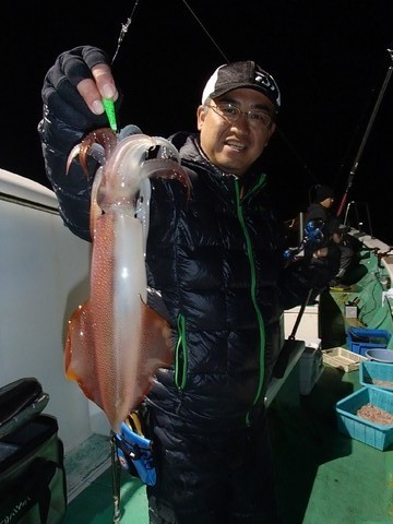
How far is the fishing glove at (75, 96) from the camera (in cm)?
55.0
